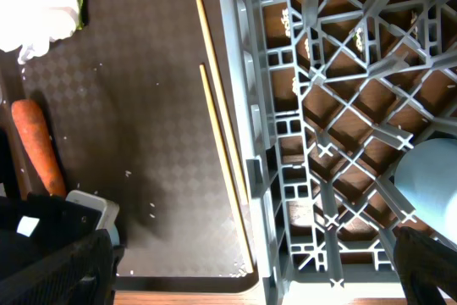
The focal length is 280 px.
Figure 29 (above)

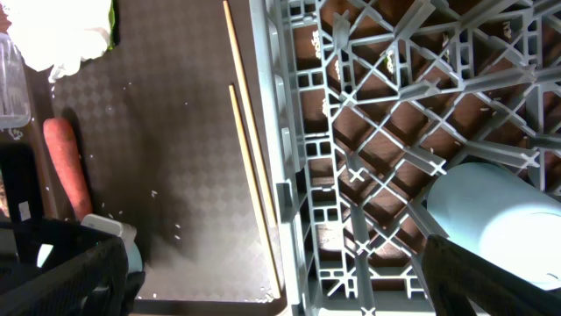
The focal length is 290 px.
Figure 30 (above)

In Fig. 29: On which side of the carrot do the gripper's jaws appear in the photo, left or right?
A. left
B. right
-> B
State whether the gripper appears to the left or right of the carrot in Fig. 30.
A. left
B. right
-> B
